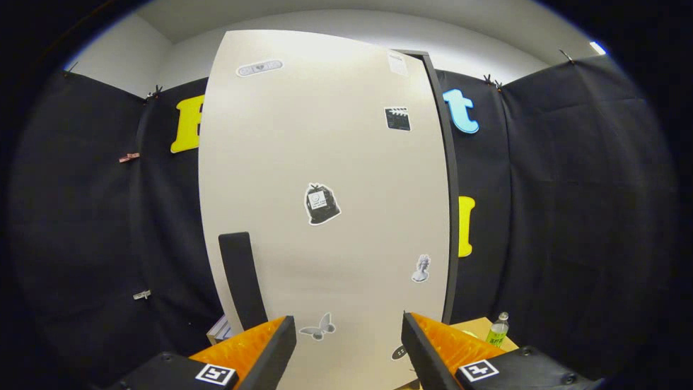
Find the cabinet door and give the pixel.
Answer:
(327,229)

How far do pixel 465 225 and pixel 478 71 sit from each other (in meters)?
0.954

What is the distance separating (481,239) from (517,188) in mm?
335

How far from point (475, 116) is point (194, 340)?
1712mm

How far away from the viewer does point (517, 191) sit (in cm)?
86.8

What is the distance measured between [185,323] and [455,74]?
179.9 cm

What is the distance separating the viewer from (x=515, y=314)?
2.439ft

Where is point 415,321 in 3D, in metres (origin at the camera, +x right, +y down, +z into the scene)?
(0.044, 0.090, 0.120)

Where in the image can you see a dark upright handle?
(242, 278)

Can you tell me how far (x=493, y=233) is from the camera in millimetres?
877

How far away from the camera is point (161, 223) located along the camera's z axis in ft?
2.294

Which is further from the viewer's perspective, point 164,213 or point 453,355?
point 164,213

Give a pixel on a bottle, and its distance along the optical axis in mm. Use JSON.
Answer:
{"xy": [498, 329], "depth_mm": 437}

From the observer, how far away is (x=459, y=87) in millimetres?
897

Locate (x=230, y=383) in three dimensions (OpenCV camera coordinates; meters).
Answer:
(-0.045, 0.079, 0.050)

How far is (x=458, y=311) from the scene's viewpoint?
85.3cm

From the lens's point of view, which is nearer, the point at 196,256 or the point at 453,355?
the point at 453,355

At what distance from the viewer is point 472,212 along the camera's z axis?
872 mm

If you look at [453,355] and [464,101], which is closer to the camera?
[453,355]

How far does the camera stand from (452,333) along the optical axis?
0.096 metres
